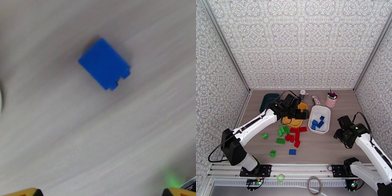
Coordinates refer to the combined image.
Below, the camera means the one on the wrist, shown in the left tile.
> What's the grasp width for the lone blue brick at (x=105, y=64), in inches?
1.6
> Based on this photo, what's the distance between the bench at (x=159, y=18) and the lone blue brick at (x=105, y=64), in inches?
2.9
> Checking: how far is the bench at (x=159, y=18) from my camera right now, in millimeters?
161
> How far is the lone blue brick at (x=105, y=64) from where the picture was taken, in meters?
0.160
